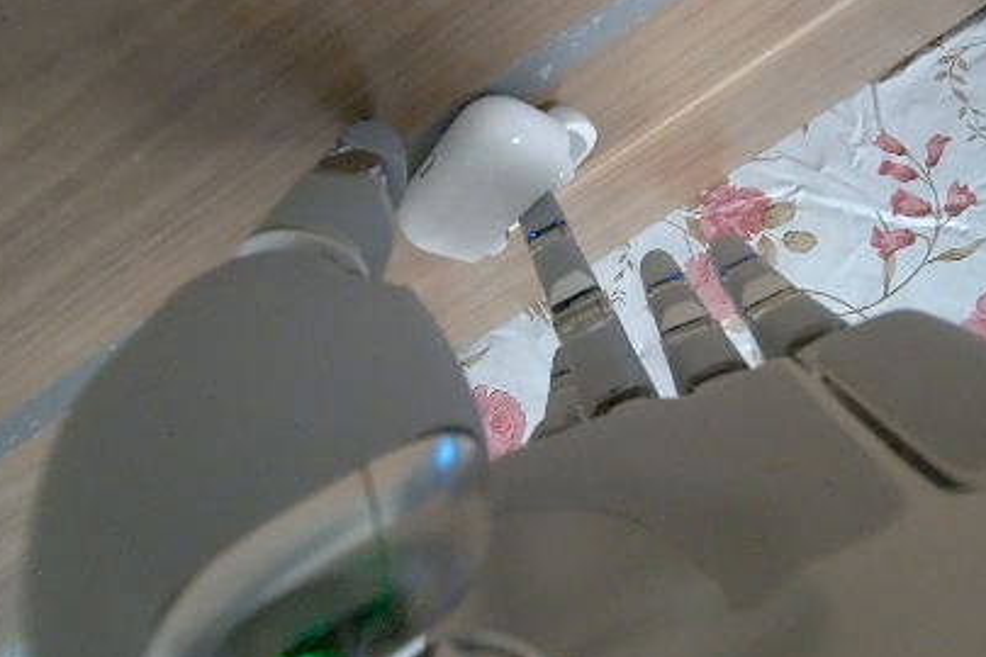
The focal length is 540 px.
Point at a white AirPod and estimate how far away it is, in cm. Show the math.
Location: (483, 176)
Opposite edges: (418, 246), (550, 110)
Size in the image = √((550 - 418)² + (246 - 110)²) = 190 px
Physical size ≈ 5.8 cm
Distance from the camera = focal length · physical size / size in the image = 540 · 5.8 / 190 = 16.5 cm
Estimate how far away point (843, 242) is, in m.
0.39
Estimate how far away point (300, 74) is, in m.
0.11
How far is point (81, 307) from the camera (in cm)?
13.9
